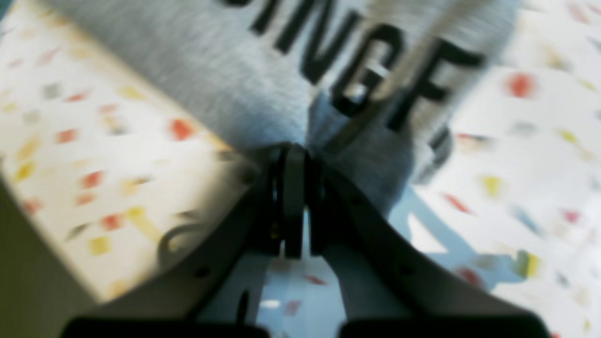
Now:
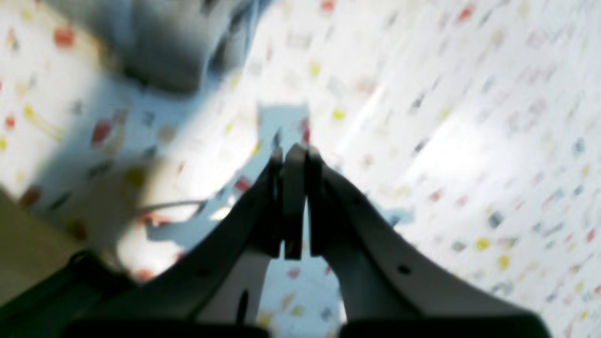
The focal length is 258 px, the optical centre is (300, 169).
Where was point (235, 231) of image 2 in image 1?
on the gripper
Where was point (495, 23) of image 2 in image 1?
out of view
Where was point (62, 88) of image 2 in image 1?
[172, 193]
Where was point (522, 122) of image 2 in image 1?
out of view
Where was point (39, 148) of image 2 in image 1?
[136, 257]
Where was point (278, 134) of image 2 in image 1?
hidden
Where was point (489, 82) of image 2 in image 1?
out of view
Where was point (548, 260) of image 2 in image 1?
out of view
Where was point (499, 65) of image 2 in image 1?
out of view
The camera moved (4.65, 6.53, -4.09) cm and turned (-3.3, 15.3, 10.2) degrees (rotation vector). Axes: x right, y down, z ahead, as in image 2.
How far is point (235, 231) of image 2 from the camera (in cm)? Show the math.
Same point in image 1: it moves with the camera, so can't triangulate
Depth by eye ≈ 7.1 cm
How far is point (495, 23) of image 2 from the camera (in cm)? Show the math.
Same point in image 1: out of view, so can't triangulate
Depth by eye ≈ 21.4 cm
